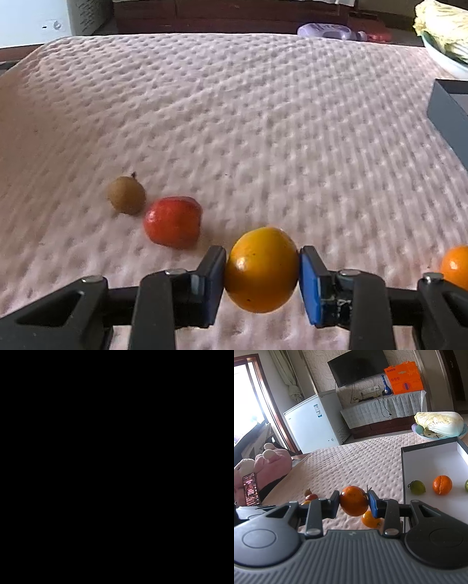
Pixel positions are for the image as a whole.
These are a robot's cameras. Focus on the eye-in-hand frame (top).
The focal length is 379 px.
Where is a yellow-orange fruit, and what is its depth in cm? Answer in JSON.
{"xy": [261, 277], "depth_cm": 13.1}
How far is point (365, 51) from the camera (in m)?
0.482
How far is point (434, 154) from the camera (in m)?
0.316
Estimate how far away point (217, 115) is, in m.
0.346
